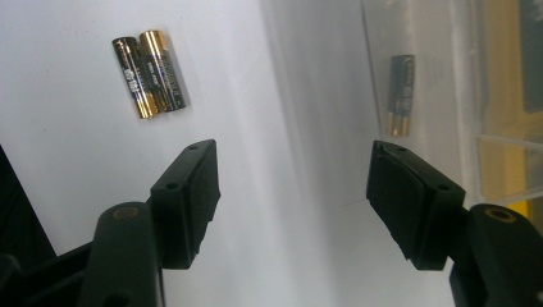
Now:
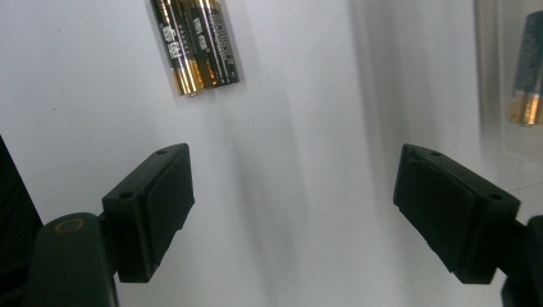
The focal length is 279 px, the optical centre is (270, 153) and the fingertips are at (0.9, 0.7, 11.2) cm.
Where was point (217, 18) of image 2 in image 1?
[165, 62]
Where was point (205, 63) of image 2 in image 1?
[158, 94]
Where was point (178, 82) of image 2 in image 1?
[138, 109]
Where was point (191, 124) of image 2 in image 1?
[151, 140]
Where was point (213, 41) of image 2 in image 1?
[163, 79]
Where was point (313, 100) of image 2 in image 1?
[246, 118]
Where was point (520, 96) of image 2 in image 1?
[390, 116]
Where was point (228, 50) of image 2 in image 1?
[175, 85]
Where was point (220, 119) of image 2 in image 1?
[174, 135]
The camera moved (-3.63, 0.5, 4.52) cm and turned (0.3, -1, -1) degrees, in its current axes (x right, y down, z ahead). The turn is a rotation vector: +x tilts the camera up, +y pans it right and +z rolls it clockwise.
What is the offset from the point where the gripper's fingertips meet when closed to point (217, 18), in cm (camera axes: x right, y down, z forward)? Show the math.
Match in image 1: (165, 62)
Lens distortion: small
With the camera's turn undone = (165, 62) rotated by (-0.3, 1, 1) degrees = (172, 62)
Parallax in x = 172 - 217 = -45 px
Pixels from centre = 172 - 270 = -98 px
Depth = (focal length * move right - pixels from centre * move ahead) / parallax = (279 * (-3.63) - (-98) * 4.52) / (-45) = (-1012.77 - (-442.96)) / (-45) = -569.81 / (-45) = 12.7 cm
Right of the camera = (x - centre x) * depth / focal length = (217 - 270) * 12.7 / 279 = -2.4 cm
Down from the camera = (y - centre y) * depth / focal length = (18 - 153) * 12.7 / 279 = -6.1 cm
Offset = (right, down, depth) - fingertips = (-2.4, -6.1, 12.7) - (0.9, 0.7, 11.2) = (-3.3, -6.8, 1.5) cm
Would the fingertips close on that exact spot? no
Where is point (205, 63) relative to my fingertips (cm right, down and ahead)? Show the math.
Match in image 1: (158, 94)
Lens distortion: small
With the camera's turn undone = (158, 94) rotated by (-0.3, 1, 1) degrees = (165, 94)
Parallax in x = 165 - 205 = -40 px
Pixels from centre = 165 - 270 = -105 px
Depth = (focal length * move right - pixels from centre * move ahead) / parallax = (279 * (-3.63) - (-105) * 4.52) / (-40) = (-1012.77 - (-474.6)) / (-40) = -538.17 / (-40) = 13.5 cm
Right of the camera = (x - centre x) * depth / focal length = (205 - 270) * 13.5 / 279 = -3.1 cm
Down from the camera = (y - centre y) * depth / focal length = (63 - 153) * 13.5 / 279 = -4.4 cm
Offset = (right, down, depth) - fingertips = (-3.1, -4.4, 13.5) - (0.9, 0.7, 11.2) = (-4.0, -5.1, 2.3) cm
Would the fingertips close on that exact spot? no
